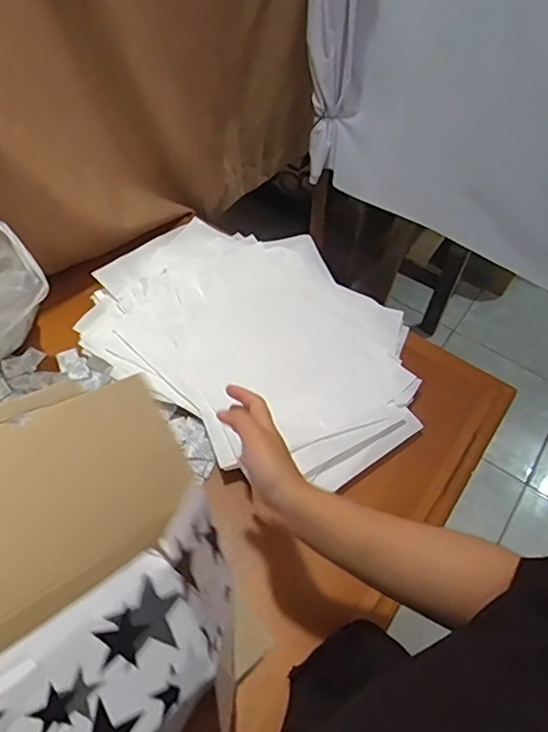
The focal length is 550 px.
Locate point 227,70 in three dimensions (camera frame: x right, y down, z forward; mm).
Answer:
(-80, -507, 930)

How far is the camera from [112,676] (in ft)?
1.28

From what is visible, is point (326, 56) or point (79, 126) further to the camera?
point (326, 56)

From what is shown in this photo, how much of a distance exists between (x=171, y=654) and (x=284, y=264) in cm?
59.1

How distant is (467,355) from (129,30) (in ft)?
4.68

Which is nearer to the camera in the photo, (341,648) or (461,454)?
(341,648)

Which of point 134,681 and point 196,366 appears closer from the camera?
point 134,681

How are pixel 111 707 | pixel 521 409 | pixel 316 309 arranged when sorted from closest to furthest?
pixel 111 707 < pixel 316 309 < pixel 521 409

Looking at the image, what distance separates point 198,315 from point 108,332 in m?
0.13

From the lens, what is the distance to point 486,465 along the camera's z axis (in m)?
1.49

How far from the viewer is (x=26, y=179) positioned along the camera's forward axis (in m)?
0.67

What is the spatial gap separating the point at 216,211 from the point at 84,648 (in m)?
0.85

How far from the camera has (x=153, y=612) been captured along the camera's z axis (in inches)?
16.43

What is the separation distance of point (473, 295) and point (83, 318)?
1404 millimetres

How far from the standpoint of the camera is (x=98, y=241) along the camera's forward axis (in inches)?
33.88

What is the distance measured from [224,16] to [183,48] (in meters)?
0.11

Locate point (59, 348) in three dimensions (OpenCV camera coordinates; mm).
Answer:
(-309, -25, 779)

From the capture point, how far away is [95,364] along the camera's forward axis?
0.76m

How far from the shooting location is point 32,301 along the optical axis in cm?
57.2

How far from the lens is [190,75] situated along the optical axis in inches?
33.82

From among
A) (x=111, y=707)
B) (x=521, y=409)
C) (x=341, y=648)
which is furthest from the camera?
(x=521, y=409)

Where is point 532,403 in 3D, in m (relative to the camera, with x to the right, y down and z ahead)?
(0.771, 0.111, 1.645)

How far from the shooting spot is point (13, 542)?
45.6cm
